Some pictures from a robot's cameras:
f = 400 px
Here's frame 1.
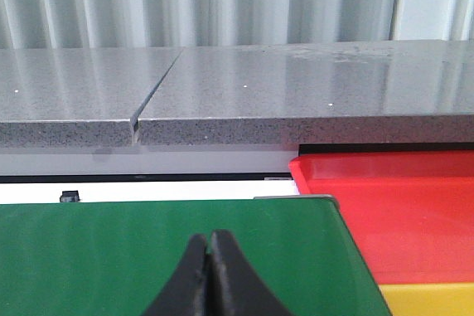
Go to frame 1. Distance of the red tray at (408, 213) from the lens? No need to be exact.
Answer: about 18 inches
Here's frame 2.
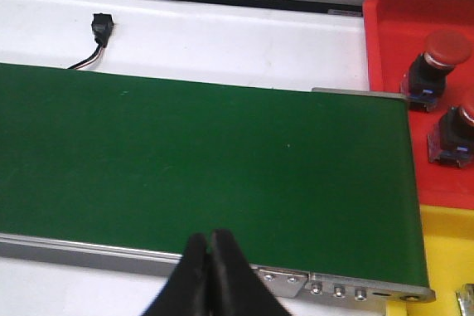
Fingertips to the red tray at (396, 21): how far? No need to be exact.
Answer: about 17 inches
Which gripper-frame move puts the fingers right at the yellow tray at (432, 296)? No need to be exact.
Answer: right 6 inches, down 4 inches and forward 4 inches
